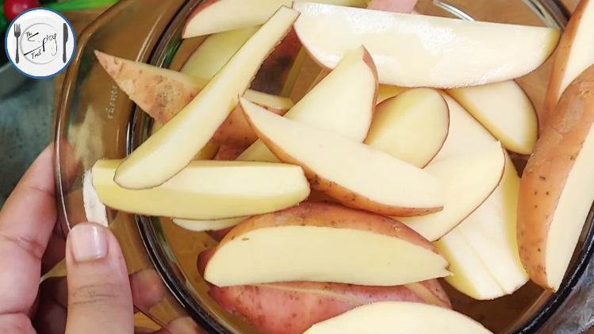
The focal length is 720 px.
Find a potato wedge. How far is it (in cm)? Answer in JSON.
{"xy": [323, 250], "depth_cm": 24.2}
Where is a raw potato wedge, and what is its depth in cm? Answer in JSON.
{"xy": [309, 302], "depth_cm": 25.5}
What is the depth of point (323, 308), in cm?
25.4
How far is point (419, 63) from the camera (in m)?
0.264
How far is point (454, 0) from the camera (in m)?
0.329
